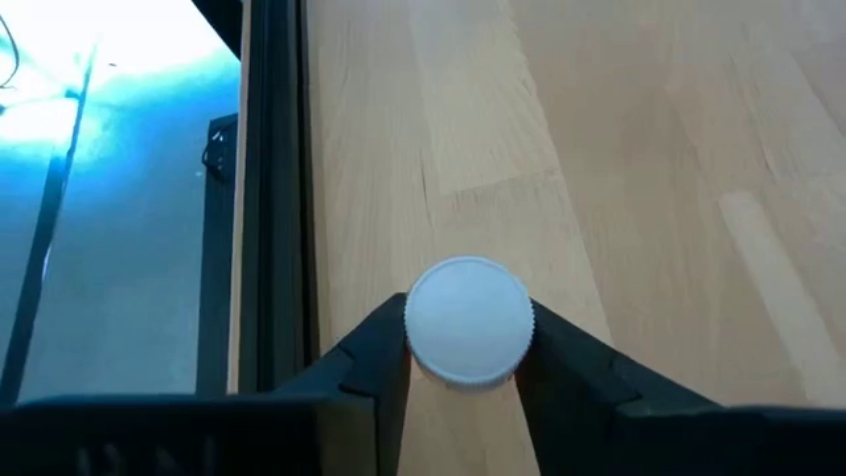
To fit around the orange-bodied bottle, the fingers should spread 2.6 cm.
